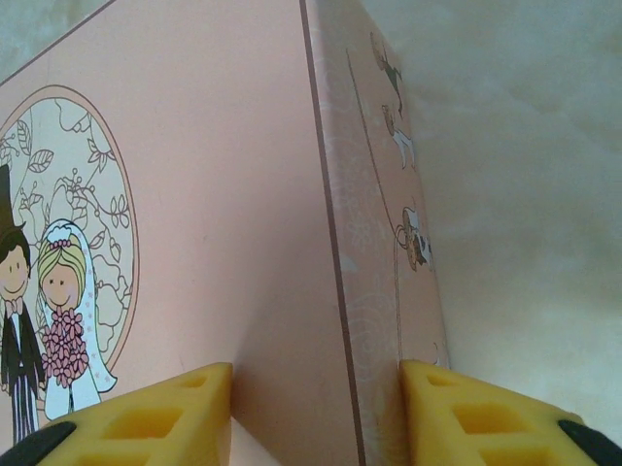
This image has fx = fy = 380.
Operator: Please estimate how far point x=294, y=287 lies from point x=113, y=343. Use mm. Tell me briefly.
Robot: Around 67 mm, point to point.
Operator: What distance is point x=206, y=349 from the camera at? Use mm. Tell me briefly.
Robot: I'd say 94 mm.
Operator: Say the depth of point x=113, y=343. Use mm. Tell me briefly.
Robot: Its depth is about 113 mm.
Operator: What depth does the camera see point x=233, y=161 at? Use mm. Tell me briefly.
Robot: Roughly 91 mm from the viewpoint.
